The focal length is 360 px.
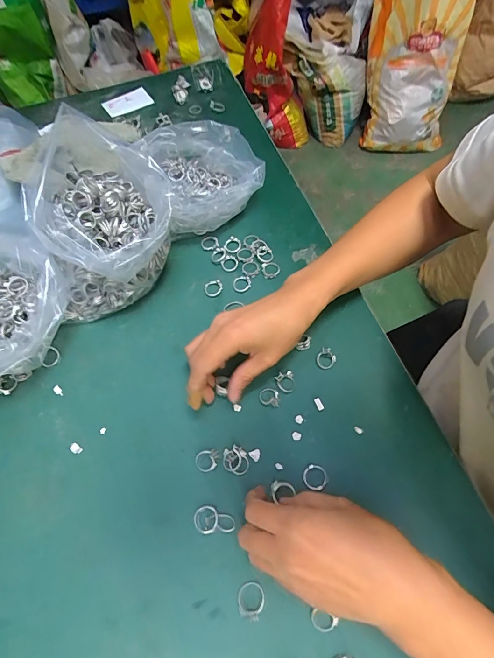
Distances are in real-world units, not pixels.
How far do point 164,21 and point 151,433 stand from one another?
147.2 cm

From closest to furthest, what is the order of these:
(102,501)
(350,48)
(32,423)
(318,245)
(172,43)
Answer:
(102,501) < (32,423) < (318,245) < (172,43) < (350,48)

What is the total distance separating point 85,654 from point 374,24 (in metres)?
2.044

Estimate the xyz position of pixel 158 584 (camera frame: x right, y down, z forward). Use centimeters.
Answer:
(-7.0, 20.2, 28.3)

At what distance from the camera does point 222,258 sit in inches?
16.67

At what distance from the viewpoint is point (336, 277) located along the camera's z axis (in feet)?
1.068

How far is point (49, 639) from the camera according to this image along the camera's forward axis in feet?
0.880

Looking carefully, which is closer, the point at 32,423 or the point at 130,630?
the point at 130,630

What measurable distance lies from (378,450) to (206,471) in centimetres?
15.4

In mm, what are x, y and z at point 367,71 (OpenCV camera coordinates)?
(516, -1104, 1533)

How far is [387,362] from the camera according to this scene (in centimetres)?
35.4

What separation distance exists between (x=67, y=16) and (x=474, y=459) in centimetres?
145.1

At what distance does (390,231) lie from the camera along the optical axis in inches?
13.74

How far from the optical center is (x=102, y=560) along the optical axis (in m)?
0.291

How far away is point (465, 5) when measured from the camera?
1.296 meters

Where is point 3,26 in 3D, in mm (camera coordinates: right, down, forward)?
(-758, -940, 1111)

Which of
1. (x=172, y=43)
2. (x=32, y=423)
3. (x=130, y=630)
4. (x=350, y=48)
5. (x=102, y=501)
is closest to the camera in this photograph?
(x=130, y=630)

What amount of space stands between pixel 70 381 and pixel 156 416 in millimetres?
99

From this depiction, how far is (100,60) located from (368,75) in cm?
108.9

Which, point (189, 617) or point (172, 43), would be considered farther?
point (172, 43)

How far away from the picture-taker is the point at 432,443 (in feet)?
1.041

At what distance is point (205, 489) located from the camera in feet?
1.018

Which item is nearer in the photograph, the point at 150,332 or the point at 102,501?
the point at 102,501
